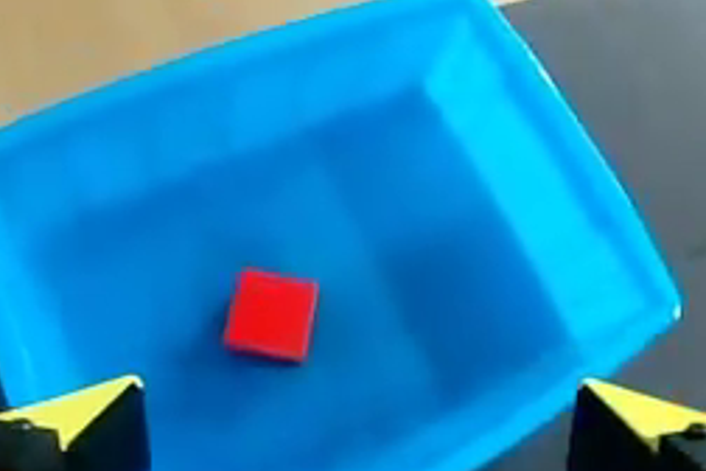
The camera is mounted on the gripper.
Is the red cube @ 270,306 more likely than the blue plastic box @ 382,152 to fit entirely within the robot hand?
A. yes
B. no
A.
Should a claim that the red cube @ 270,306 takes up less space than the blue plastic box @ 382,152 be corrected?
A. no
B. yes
A.
